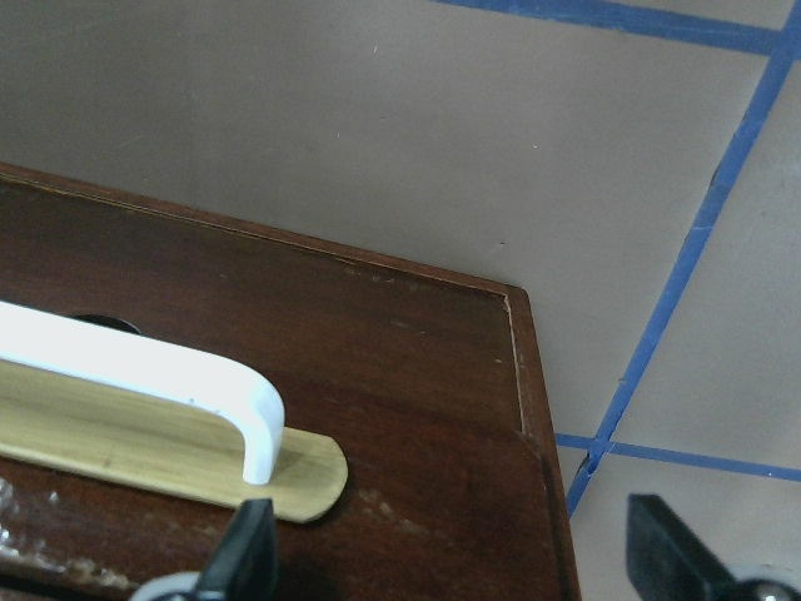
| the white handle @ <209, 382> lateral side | Left. |
